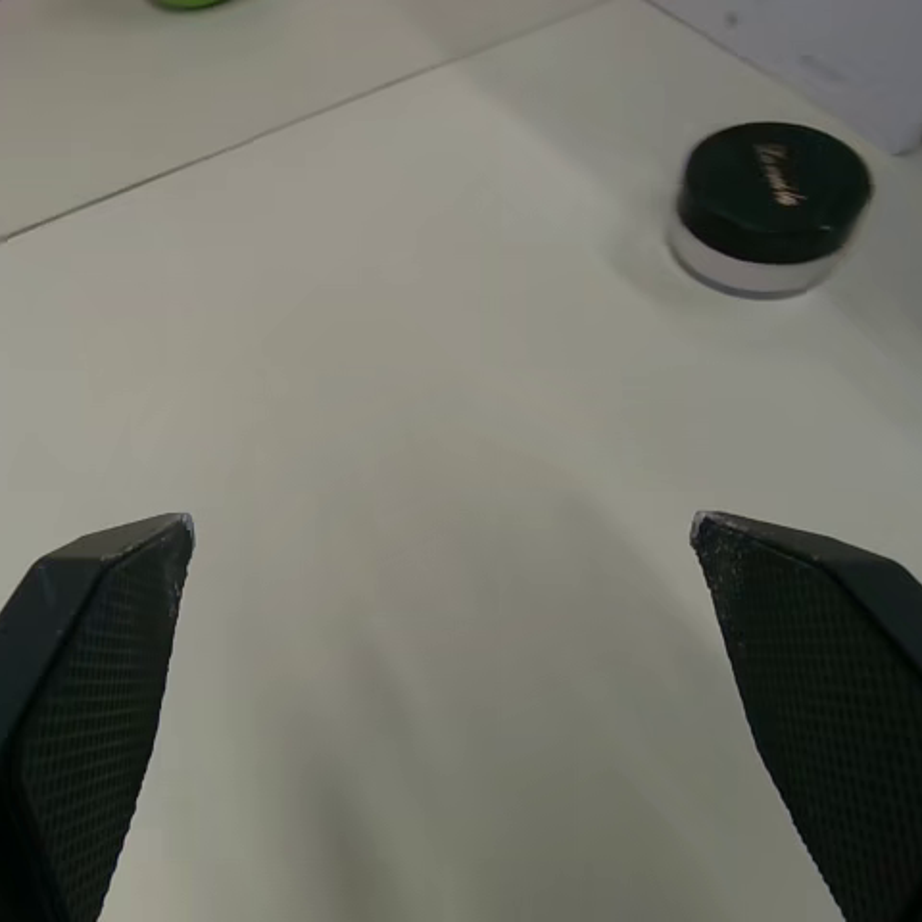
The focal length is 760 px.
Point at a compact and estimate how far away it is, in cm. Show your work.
Position in the image: (775, 193)
Opposite edges: (682, 188), (853, 232)
Size in the image = √((853 − 682)² + (232 − 188)²) = 177 px
True size ≈ 4.9 cm
Depth = focal length × true size ÷ size in the image = 760 × 4.9 ÷ 177 = 21.0 cm
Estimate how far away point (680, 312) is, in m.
0.232
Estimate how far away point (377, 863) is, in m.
0.150
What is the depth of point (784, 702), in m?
0.080
